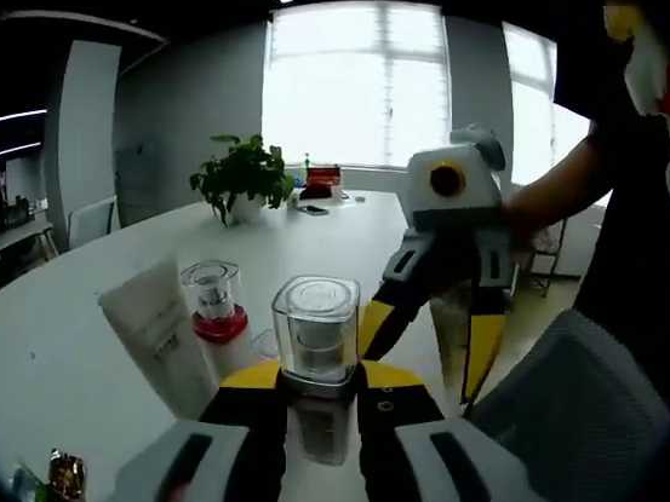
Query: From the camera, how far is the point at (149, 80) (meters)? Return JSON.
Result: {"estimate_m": 2.085}
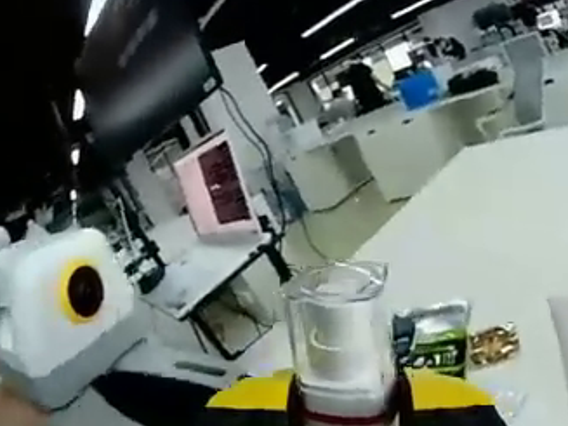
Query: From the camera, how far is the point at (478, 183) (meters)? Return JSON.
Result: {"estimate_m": 0.802}
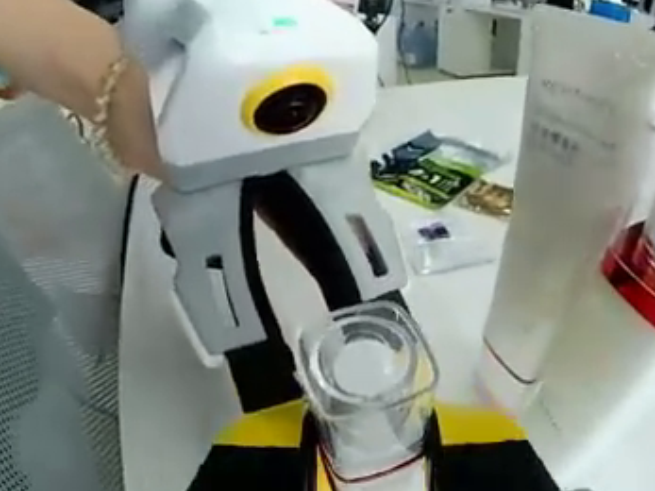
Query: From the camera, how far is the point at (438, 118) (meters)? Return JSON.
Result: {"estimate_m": 0.549}
